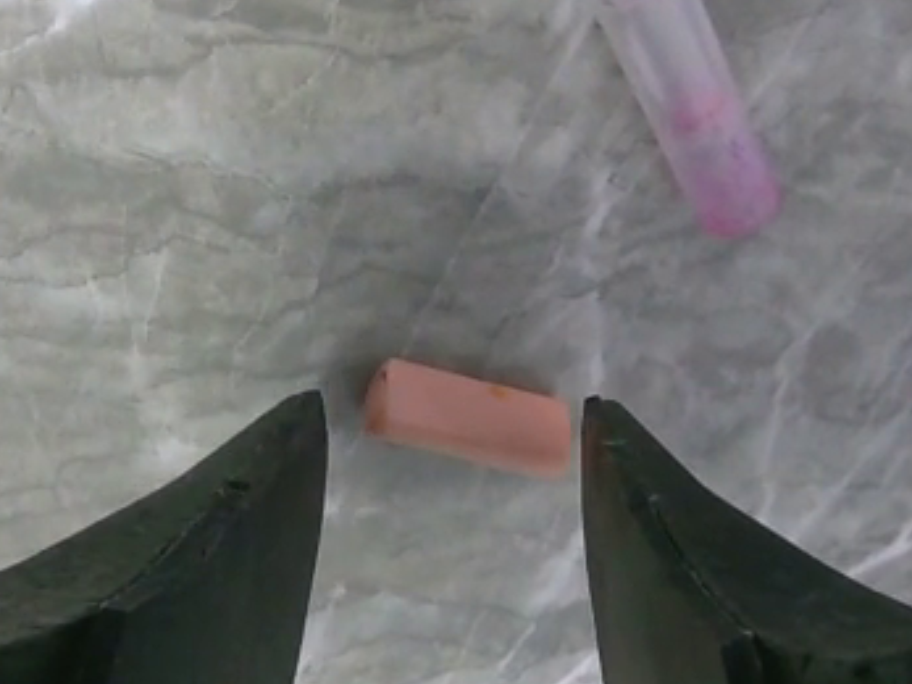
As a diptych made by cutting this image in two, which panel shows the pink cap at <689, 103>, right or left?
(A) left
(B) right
B
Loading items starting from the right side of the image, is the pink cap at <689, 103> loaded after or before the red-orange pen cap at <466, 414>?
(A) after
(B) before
B
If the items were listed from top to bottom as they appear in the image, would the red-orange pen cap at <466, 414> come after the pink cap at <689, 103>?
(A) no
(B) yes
B
